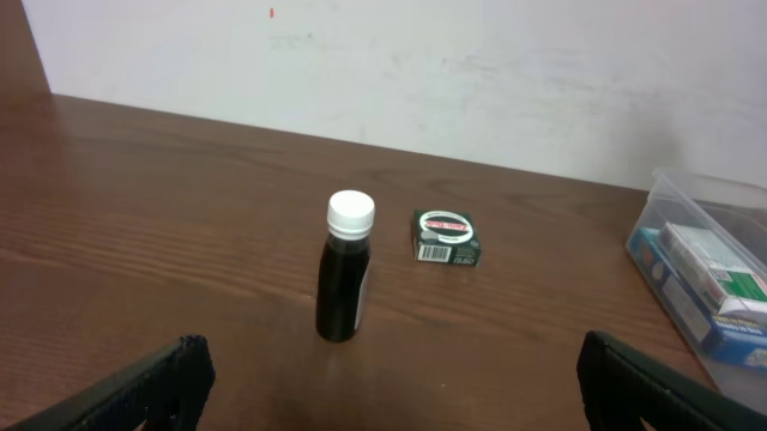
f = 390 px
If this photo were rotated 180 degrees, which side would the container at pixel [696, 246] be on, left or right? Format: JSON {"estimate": "left"}
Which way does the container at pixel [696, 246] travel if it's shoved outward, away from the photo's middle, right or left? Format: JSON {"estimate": "right"}
